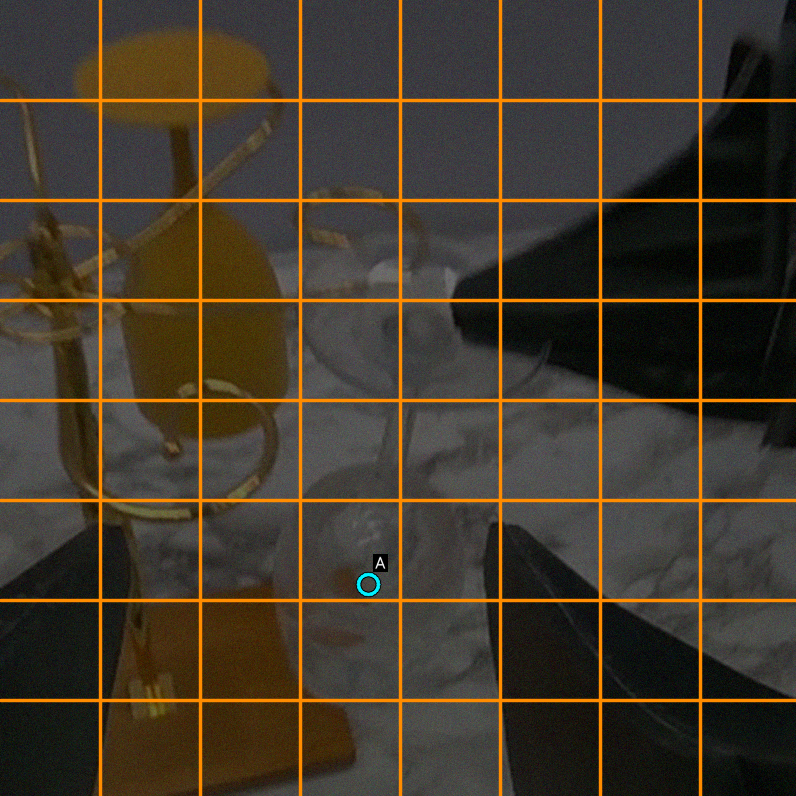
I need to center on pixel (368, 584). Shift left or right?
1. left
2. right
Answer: 2. right
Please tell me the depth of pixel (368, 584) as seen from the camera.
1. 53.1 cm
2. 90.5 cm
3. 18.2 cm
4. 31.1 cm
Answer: 4. 31.1 cm
